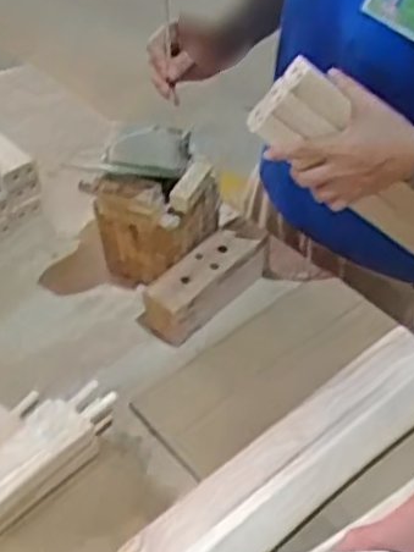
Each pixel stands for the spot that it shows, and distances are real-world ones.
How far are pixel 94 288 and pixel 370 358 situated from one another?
32.4cm

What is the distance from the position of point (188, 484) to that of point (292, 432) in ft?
0.355

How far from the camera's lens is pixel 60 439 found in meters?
0.713

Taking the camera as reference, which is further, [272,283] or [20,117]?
[20,117]

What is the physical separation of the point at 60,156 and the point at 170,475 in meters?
0.538

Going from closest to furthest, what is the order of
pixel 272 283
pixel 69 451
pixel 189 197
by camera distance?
pixel 69 451 < pixel 189 197 < pixel 272 283

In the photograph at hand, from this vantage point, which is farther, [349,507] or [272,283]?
[272,283]

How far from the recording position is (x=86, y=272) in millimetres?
925

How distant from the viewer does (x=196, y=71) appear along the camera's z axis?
854mm

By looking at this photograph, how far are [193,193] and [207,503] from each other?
29.3 centimetres

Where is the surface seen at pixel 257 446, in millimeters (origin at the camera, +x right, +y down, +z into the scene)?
(46, 158, 732)

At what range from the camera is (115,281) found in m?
0.925

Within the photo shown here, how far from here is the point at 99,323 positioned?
0.874 metres

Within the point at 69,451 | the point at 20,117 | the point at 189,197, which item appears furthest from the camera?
the point at 20,117

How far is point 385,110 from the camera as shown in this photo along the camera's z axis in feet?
2.426

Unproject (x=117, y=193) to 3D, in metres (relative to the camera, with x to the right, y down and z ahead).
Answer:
(-0.089, -0.082, 0.793)

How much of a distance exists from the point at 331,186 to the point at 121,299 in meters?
0.271

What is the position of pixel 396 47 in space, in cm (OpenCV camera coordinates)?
(18.1, -21.9, 75.9)

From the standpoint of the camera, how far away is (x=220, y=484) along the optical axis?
0.706m

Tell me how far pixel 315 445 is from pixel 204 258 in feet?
0.767

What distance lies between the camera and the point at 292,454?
72.6 cm

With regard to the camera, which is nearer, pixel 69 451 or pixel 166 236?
pixel 69 451

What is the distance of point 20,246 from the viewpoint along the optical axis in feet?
3.026
